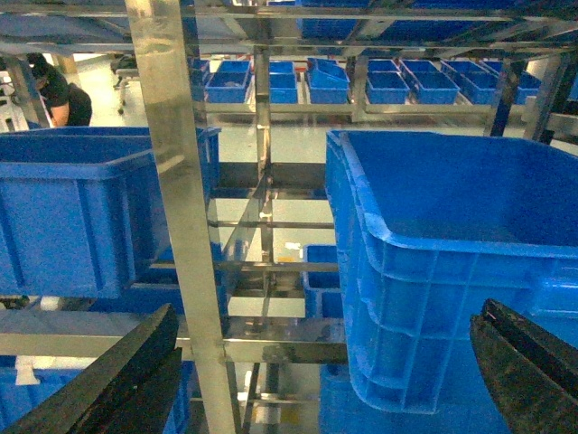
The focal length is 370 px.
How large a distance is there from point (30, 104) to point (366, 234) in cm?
103.4

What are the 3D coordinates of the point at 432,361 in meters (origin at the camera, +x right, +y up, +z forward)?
(0.103, -0.103, 0.282)

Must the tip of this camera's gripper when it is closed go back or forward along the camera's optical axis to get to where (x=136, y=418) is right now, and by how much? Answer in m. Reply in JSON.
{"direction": "back", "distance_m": 0.021}

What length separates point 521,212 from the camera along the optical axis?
611 millimetres

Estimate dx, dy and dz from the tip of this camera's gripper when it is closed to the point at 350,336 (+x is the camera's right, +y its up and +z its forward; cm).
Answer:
(3.9, -7.8, 23.6)

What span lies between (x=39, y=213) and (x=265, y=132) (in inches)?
26.53

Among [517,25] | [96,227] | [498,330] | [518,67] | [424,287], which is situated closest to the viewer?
[498,330]

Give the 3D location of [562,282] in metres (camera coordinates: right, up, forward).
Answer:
(0.166, -0.035, 0.231)

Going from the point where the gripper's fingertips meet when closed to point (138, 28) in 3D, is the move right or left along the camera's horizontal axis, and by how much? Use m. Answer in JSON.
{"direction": "left", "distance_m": 0.121}

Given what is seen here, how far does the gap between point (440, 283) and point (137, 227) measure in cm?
38.9

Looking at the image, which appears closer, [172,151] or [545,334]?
[545,334]

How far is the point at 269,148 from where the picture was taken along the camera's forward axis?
1042 millimetres

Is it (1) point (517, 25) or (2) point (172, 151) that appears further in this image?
(1) point (517, 25)

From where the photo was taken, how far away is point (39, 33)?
26.01 inches

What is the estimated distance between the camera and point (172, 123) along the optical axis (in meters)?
0.29

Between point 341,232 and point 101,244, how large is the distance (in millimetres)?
296

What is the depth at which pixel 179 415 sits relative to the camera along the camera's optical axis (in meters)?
0.70

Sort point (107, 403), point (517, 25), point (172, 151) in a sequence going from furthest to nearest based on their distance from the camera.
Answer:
1. point (517, 25)
2. point (172, 151)
3. point (107, 403)

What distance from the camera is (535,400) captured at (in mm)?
81

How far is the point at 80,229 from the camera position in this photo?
1.405 feet

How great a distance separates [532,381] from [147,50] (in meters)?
0.29

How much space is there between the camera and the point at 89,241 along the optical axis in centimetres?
43.0

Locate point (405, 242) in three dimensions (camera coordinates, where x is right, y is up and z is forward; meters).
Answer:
(0.069, -0.010, 0.237)

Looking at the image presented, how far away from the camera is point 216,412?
0.47 m

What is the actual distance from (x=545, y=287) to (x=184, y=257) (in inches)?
11.39

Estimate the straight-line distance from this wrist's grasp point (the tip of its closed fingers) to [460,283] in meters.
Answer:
0.18

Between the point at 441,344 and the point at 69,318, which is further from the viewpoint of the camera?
the point at 69,318
